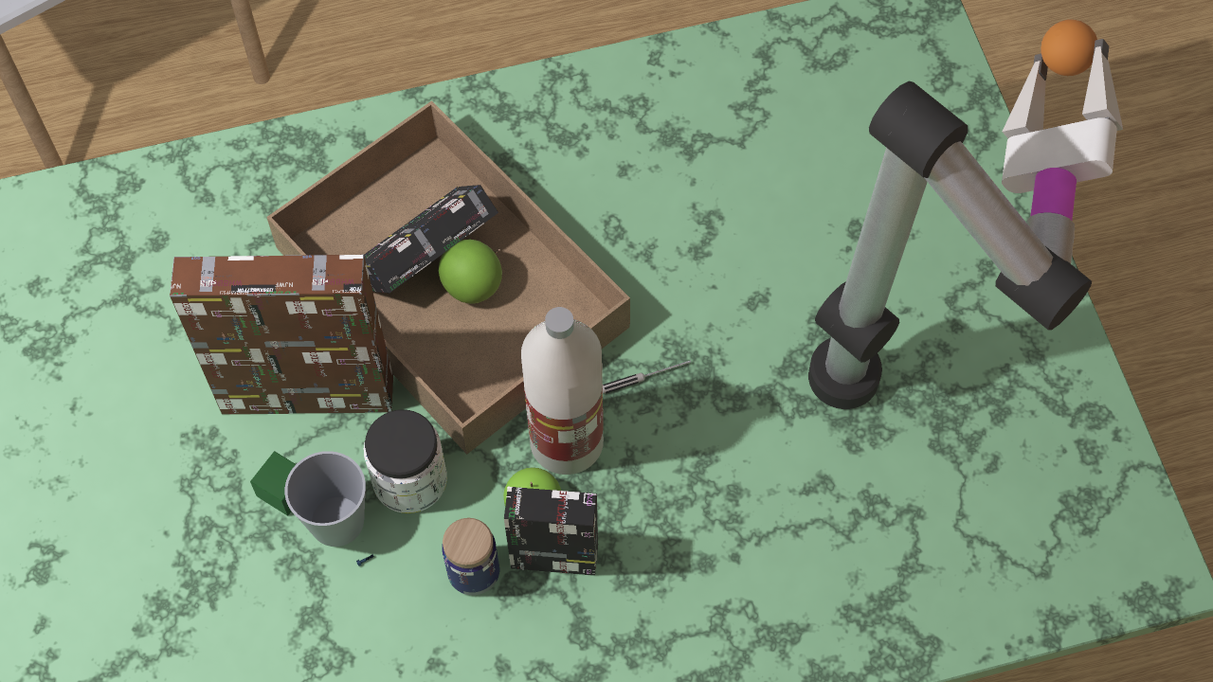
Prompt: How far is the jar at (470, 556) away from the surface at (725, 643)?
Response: 31 centimeters

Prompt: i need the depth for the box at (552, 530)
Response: 209 centimeters

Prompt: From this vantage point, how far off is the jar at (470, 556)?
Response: 211 centimeters

